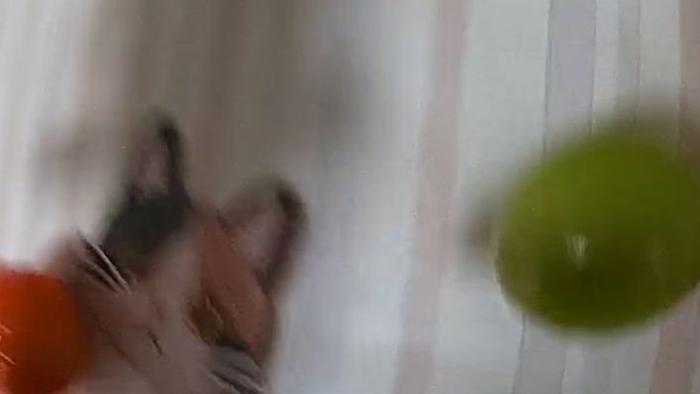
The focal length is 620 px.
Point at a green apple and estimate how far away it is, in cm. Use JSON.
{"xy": [612, 229], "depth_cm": 14.6}
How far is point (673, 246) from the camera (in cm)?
14.8
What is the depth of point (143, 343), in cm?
25.3
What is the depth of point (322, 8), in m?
0.225
